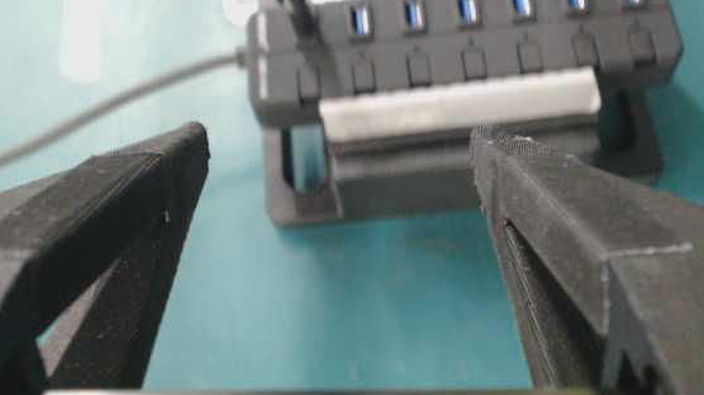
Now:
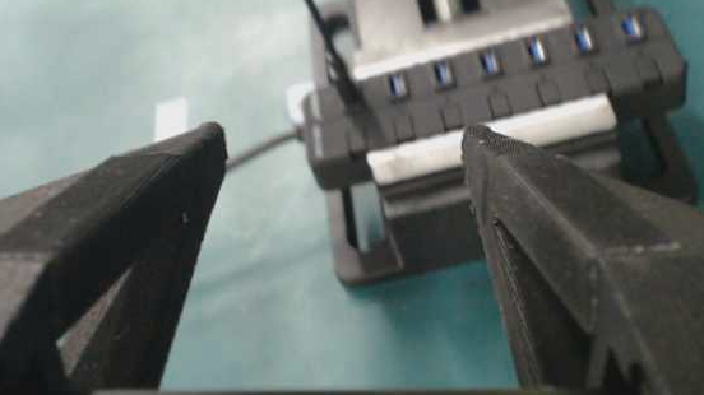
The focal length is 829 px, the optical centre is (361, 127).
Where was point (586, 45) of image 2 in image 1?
[577, 3]
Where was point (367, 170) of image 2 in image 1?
[318, 119]
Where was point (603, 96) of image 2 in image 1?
[590, 70]
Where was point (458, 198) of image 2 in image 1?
[418, 165]
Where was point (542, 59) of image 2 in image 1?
[527, 13]
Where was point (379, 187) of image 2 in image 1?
[329, 142]
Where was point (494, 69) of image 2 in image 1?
[471, 17]
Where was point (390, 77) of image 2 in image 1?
[352, 7]
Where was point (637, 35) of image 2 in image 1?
[635, 0]
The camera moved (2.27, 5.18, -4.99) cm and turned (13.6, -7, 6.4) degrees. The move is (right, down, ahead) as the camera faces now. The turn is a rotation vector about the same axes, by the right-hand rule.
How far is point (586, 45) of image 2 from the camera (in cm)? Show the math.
In image 1: (577, 3)
Lens distortion: small
Without the rotation = (577, 3) rotated by (-13.6, 7, -6.4) degrees = (682, 170)
Shift in y = 170 - 45 = 125 px
Pixels from centre = 170 - 127 = 43 px
Depth = (focal length × move down - pixels from centre × move ahead) / shift = (829 × 5.18 - 43 × (-4.99)) / 125 = (4294.22 - (-214.57)) / 125 = 4508.79 / 125 = 36.1 cm
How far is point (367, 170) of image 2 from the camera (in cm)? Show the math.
In image 1: (318, 119)
Lens distortion: small
Without the rotation = (318, 119) rotated by (-13.6, 7, -6.4) degrees = (431, 318)
Shift in y = 318 - 170 = 148 px
Pixels from centre = 318 - 127 = 191 px
Depth = (focal length × move down - pixels from centre × move ahead) / shift = (829 × 5.18 - 191 × (-4.99)) / 148 = (4294.22 - (-953.09)) / 148 = 5247.31 / 148 = 35.5 cm
